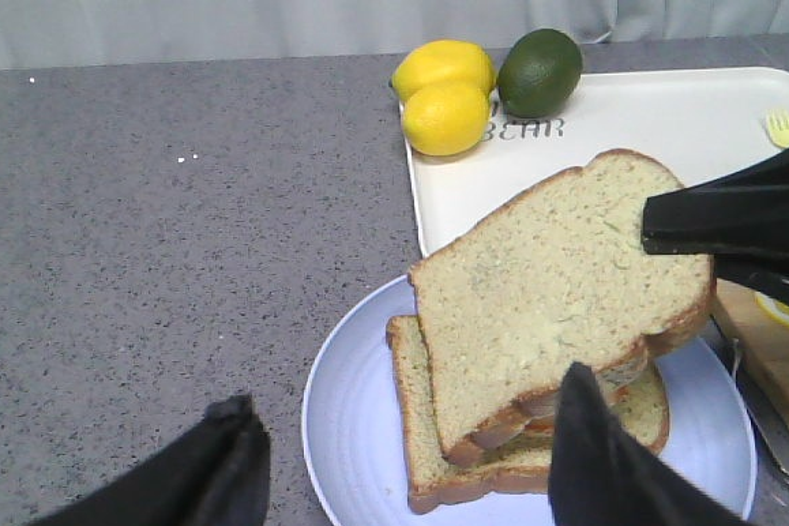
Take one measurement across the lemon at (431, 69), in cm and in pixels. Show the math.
Actual size: about 8.3 cm
Edges: (394, 73), (492, 65)
Size in the image = sqrt((492 - 394)^2 + (73 - 65)^2) = 98 px
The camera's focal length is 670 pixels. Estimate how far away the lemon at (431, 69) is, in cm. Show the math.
Depth = focal length * actual size / size in the image = 670 * 8.3 / 98 = 56.7 cm
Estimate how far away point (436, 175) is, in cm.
53.1
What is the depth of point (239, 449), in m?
0.10
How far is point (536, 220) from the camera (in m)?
0.32
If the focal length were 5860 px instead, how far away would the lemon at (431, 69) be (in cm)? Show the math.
Depth = focal length * actual size / size in the image = 5860 * 8.3 / 98 = 496.3 cm
